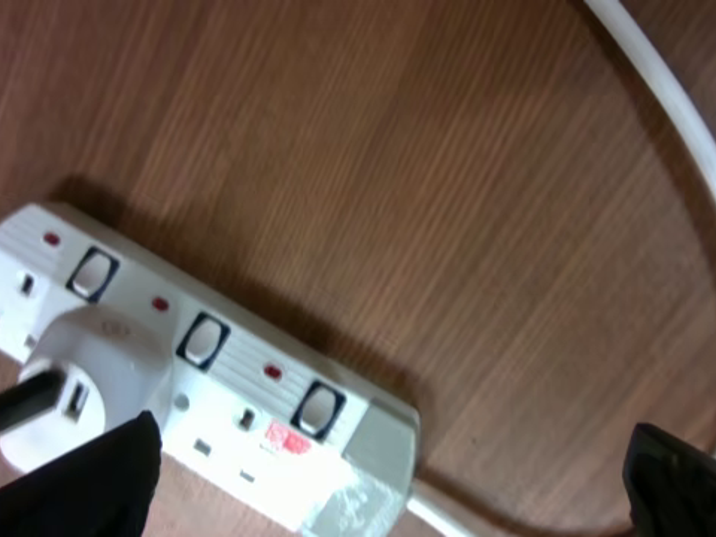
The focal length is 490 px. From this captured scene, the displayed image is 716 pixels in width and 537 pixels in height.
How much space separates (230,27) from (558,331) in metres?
0.179

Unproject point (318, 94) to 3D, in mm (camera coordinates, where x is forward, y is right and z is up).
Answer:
(193, -15, 69)

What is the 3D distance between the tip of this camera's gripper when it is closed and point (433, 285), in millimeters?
107

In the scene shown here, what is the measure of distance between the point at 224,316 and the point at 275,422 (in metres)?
0.047

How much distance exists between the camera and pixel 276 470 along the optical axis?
7.76 inches

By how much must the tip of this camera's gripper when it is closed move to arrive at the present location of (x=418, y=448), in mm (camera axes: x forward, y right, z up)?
(114, 20, -44)

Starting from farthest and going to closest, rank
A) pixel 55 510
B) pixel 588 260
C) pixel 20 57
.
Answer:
pixel 20 57 → pixel 588 260 → pixel 55 510

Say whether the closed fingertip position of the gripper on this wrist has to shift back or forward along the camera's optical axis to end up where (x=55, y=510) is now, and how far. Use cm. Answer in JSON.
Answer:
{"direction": "back", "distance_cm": 2.5}

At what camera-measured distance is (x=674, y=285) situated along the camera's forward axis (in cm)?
17.3

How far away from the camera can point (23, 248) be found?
21.1cm

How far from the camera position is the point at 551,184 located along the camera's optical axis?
0.583 feet

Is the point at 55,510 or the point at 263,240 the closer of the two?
the point at 55,510

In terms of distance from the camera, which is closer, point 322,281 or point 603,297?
point 603,297

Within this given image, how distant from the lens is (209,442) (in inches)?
7.99

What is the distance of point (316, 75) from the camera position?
19.2 centimetres

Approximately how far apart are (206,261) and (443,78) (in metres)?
0.125

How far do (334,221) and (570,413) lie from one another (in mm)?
124

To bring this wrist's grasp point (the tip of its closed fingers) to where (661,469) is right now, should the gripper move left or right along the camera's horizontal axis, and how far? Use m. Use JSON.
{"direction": "right", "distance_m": 0.045}

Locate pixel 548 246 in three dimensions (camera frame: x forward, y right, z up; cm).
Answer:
(18.2, 7.4, 0.8)

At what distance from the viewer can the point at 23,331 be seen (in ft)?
0.707

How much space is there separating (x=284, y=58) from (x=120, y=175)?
0.090m

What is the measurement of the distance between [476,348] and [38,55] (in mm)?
226

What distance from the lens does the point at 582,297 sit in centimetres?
18.2

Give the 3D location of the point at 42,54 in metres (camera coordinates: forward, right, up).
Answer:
(0.218, -0.136, 0.093)

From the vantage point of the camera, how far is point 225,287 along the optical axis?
21.7 centimetres

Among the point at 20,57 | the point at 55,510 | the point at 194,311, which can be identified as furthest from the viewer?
the point at 20,57
